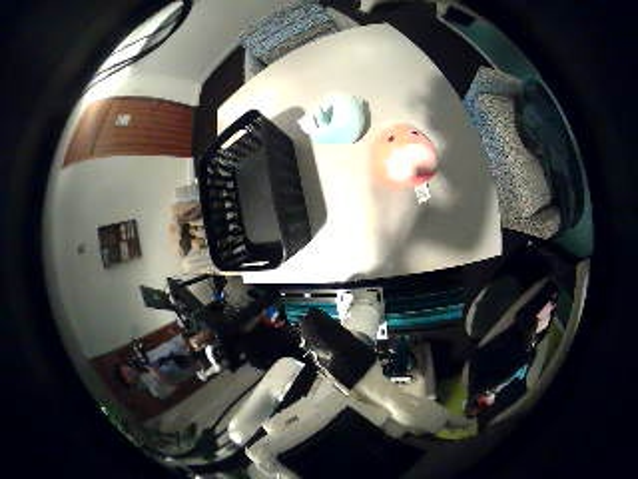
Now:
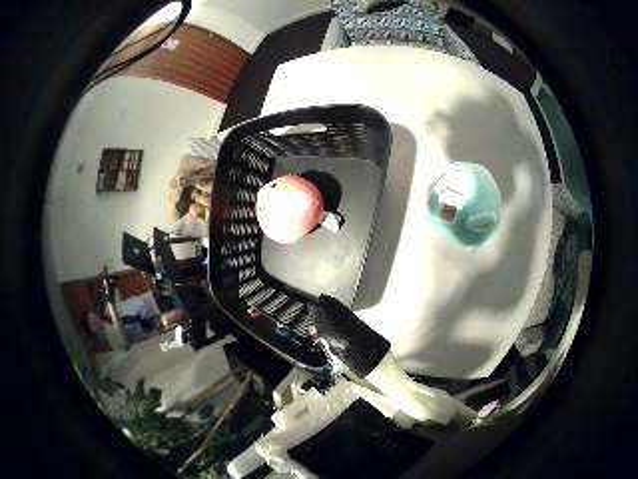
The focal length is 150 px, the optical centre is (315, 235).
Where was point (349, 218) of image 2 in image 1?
hidden
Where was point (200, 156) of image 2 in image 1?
[187, 201]
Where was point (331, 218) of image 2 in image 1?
hidden
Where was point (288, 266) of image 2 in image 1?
[264, 229]
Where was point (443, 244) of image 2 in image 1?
[347, 152]
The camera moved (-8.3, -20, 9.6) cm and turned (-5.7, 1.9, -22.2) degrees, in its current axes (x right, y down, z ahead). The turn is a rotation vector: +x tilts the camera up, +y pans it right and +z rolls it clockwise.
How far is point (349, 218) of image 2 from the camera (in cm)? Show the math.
Match in image 1: hidden, so can't triangulate
Estimated depth ≈ 27.8 cm
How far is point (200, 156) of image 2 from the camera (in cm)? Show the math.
Match in image 1: (187, 201)
Lens distortion: too large to triangulate
Estimated depth ≈ 71.9 cm
